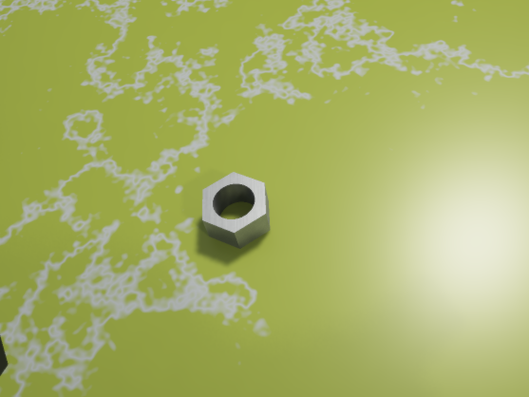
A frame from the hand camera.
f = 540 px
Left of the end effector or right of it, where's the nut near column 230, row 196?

Left

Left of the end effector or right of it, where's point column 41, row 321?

Left

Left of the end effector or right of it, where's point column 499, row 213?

Right

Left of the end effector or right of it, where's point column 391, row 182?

Right

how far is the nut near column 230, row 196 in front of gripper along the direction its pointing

5.3cm

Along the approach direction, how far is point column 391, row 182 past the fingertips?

5.6cm

